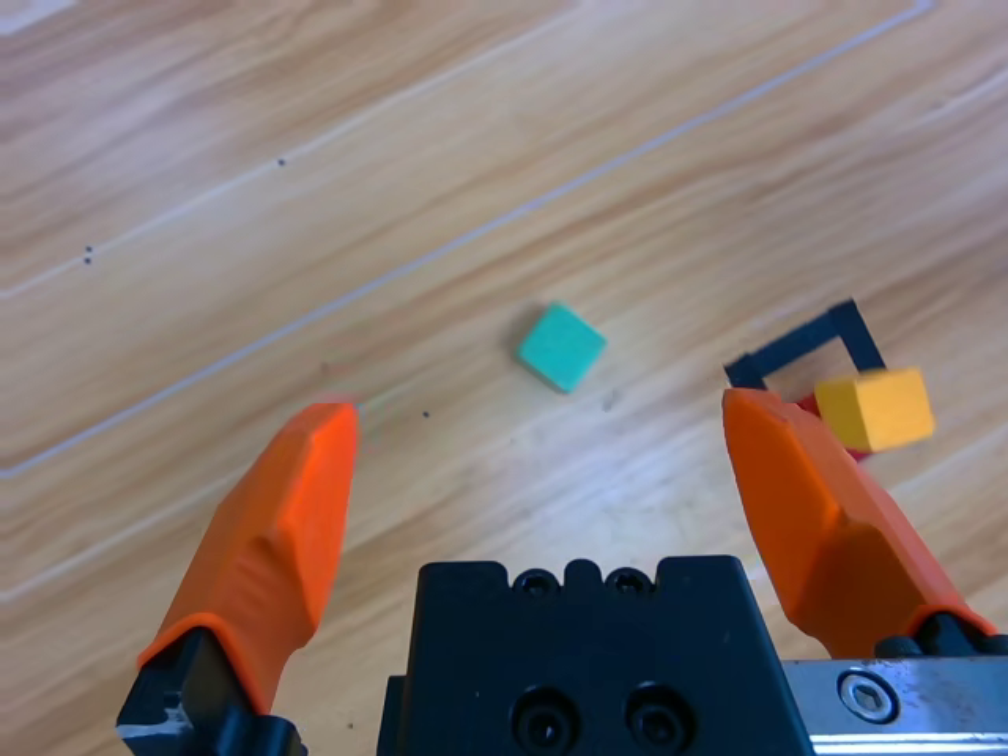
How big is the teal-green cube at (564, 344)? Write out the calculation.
Real span: about 4.0 cm
Endpoints: (541, 375), (582, 321)
Span in the image = sqrt((582 - 541)^2 + (375 - 321)^2) = 68 px
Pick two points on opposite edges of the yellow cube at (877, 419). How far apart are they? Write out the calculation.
Real span: about 4.3 cm
Endpoints: (866, 373), (885, 449)
Span in the image = sqrt((885 - 866)^2 + (449 - 373)^2) = 78 px
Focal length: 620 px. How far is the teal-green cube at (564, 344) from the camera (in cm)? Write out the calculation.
Distance from the camera = focal length * real span / span in the image = 620 * 4.0 / 68 = 36.5 cm
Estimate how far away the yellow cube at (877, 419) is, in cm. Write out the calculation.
Distance from the camera = focal length * real span / span in the image = 620 * 4.3 / 78 = 34.2 cm
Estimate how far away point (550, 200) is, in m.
0.406
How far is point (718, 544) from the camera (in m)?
0.412
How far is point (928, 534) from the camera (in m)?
0.421
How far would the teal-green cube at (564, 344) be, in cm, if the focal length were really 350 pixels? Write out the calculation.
Distance from the camera = focal length * real span / span in the image = 350 * 4.0 / 68 = 20.6 cm
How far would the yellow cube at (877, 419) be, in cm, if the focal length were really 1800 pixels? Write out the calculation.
Distance from the camera = focal length * real span / span in the image = 1800 * 4.3 / 78 = 99.2 cm
